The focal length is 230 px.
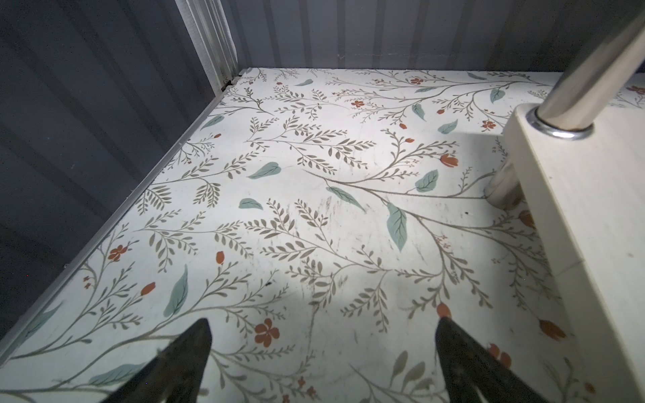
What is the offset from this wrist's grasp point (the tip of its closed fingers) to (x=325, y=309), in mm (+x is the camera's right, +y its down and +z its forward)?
(2, 12, 49)

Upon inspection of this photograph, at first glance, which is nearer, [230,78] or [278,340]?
[278,340]

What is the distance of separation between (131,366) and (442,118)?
0.32m

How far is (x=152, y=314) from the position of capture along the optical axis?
0.487ft

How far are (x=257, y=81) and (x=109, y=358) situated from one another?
1.070ft

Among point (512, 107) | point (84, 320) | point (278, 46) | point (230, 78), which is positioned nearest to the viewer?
point (84, 320)

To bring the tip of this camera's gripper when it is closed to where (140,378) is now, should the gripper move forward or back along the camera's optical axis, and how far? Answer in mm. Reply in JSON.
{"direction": "back", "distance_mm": 30}

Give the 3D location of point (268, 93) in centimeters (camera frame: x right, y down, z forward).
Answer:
(-7.4, -13.9, 31.2)

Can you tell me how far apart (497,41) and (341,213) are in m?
0.34

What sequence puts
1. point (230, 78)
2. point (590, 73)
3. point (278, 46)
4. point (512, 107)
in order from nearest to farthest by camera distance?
1. point (590, 73)
2. point (512, 107)
3. point (278, 46)
4. point (230, 78)

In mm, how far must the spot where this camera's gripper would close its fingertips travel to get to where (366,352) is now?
51

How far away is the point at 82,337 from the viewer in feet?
0.47

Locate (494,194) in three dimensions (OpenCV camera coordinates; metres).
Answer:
(0.133, -0.005, 0.176)

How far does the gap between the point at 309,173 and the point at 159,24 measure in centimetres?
29.6

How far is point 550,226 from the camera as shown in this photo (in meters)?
0.10

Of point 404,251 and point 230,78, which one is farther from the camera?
point 230,78

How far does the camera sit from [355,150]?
0.751 feet

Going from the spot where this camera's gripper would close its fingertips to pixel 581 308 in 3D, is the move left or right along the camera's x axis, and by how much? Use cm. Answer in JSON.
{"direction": "right", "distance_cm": 9.3}

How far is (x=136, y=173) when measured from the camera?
29.1cm

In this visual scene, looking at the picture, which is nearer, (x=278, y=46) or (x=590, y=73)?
(x=590, y=73)

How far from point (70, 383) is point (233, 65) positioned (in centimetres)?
42.8

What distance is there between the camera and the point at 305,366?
0.13m

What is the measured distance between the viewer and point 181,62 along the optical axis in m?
0.34

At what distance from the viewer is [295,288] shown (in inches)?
5.97

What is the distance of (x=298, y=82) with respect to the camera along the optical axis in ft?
1.07

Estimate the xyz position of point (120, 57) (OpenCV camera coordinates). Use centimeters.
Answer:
(-23.2, -15.5, 26.0)

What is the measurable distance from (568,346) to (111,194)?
1.357 ft
